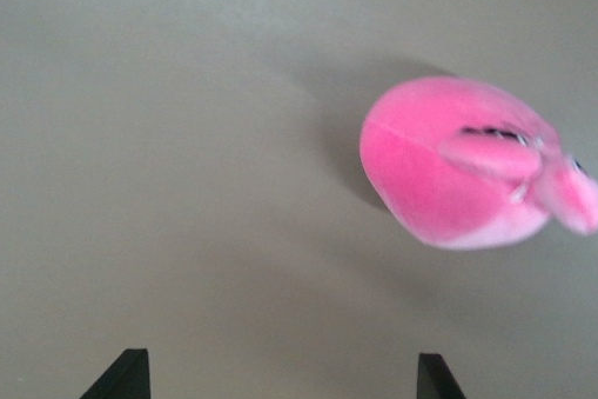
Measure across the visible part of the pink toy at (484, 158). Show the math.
Physical size ≈ 15.4 cm
Opposite edges: (366, 174), (561, 149)
Apparent size = √((561 - 366)² + (174 - 149)²) = 197 px
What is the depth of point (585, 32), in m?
0.427
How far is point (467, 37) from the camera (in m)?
0.433
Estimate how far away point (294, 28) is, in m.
0.440
